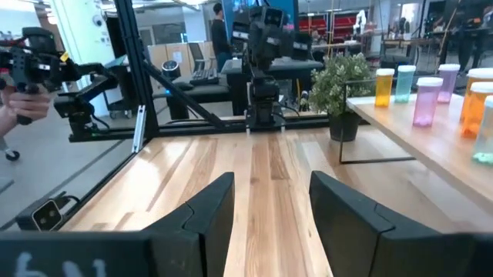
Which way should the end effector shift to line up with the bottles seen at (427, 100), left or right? right
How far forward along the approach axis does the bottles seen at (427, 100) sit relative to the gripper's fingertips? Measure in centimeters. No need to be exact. 22
